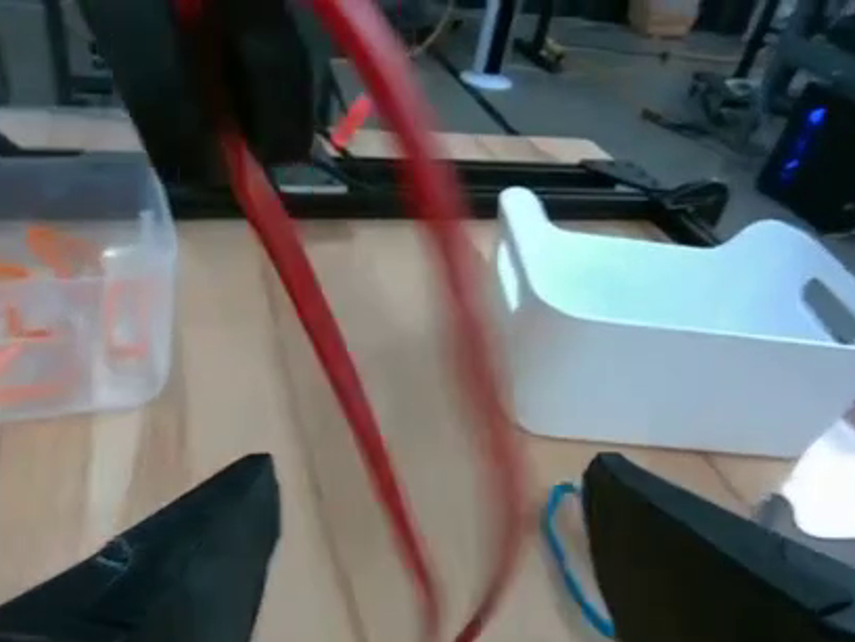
Which direction and how far sideways to align the fingertips with the white basket @ 695,348?
A: 137 millimetres left B: 137 millimetres right
B: 137 millimetres right
Does the TCP fall short of the white basket @ 695,348 after 410 millimetres along its heading?
A: Yes B: No
B: No
